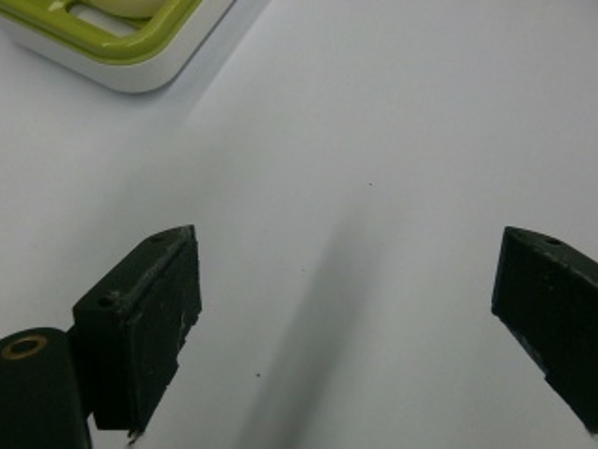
The spot at [408, 36] lies at roughly 22.5 cm from the camera.
The spot at [56, 182] lies at roughly 18.4 cm from the camera.
The spot at [438, 408] lies at roughly 16.5 cm from the camera.
The spot at [471, 85] lies at roughly 21.6 cm from the camera.
The spot at [296, 154] lies at roughly 19.6 cm from the camera.
The spot at [432, 165] lies at roughly 19.9 cm from the camera.
The straight-line distance between the spot at [438, 408] and the spot at [432, 165] is 11.1 cm.
Taking depth into account, the spot at [296, 154] and the spot at [471, 85] are 10.6 cm apart.
